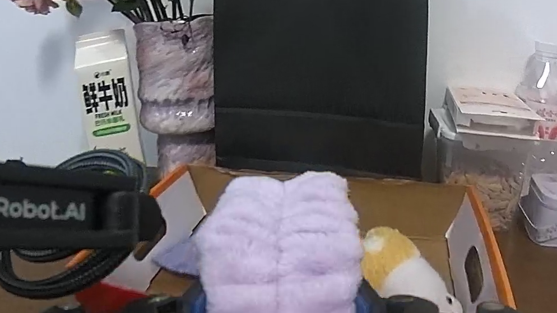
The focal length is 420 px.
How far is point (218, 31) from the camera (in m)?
0.471
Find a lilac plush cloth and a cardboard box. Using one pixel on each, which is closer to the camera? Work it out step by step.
Lilac plush cloth: at (281, 251), depth ≈ 12.1 cm
Cardboard box: at (446, 220), depth ≈ 43.1 cm
Compare the depths: 12.1 < 43.1
Closer: lilac plush cloth
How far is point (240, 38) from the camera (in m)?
0.467
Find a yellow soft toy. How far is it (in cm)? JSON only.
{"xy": [393, 266], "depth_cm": 32.7}
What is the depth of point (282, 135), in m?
0.494
